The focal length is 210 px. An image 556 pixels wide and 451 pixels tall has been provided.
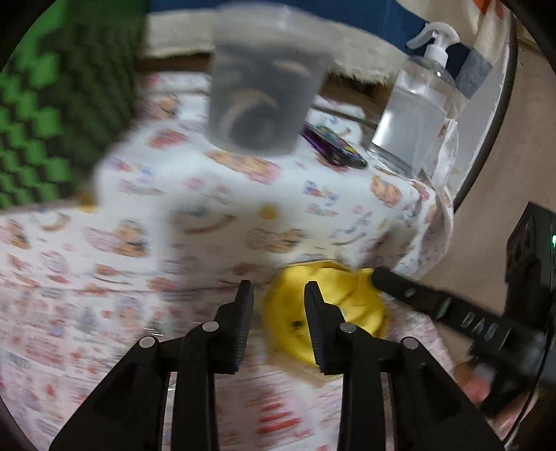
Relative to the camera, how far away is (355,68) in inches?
5.98

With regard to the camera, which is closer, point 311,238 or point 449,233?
point 311,238

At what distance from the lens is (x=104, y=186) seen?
98mm

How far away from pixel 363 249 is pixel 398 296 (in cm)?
11.1

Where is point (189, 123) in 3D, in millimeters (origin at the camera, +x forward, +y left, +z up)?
(161, 78, 96)

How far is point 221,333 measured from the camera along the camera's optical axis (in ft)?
0.249

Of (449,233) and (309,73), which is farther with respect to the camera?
(449,233)

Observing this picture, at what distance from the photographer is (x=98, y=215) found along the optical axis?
10.8 cm

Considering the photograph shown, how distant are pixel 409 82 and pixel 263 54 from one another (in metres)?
0.175

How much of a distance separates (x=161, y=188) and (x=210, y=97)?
2.90 inches

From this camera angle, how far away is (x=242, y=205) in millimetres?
146

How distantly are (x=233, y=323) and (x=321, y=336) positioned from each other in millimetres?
37

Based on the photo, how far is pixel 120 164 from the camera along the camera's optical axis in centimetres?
10.2

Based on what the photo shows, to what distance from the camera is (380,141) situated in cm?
21.2

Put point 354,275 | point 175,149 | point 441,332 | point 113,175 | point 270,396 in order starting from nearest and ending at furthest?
point 113,175, point 175,149, point 270,396, point 354,275, point 441,332

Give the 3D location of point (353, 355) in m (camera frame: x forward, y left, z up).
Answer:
(0.061, -0.027, -0.043)

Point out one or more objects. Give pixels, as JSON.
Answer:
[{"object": "clear pump bottle", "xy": [413, 115]}]

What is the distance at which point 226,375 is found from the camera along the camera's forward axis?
0.154 meters
